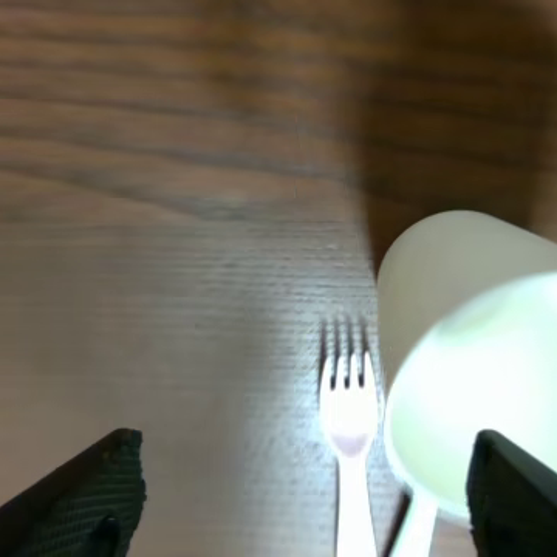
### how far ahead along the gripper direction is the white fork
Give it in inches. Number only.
4.2

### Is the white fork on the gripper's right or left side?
right

